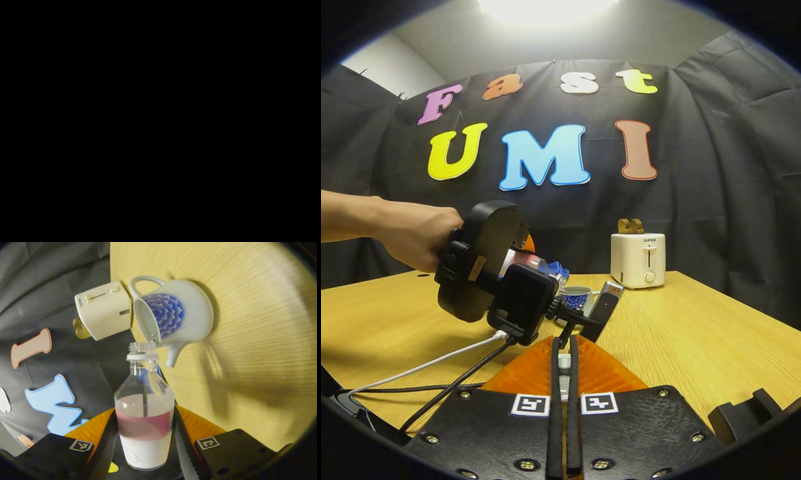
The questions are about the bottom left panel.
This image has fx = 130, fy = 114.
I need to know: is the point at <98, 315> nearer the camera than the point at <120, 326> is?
Yes
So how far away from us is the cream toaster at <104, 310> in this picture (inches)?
12.8 inches
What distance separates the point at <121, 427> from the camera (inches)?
4.5 inches
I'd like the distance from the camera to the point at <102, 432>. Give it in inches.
3.5 inches
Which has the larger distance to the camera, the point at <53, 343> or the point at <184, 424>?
The point at <53, 343>
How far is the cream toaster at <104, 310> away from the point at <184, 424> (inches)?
14.5 inches
